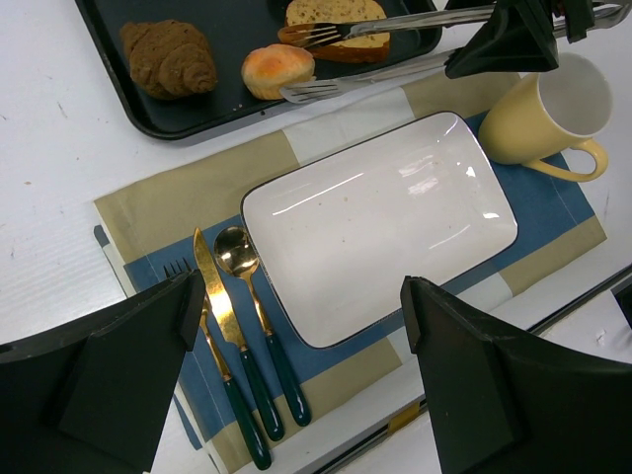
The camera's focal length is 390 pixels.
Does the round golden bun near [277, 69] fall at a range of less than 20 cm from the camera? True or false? False.
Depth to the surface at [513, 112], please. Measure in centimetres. 36.0 cm.
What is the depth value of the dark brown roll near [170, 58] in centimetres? 31.3 cm.
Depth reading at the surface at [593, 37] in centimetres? 49.3 cm.
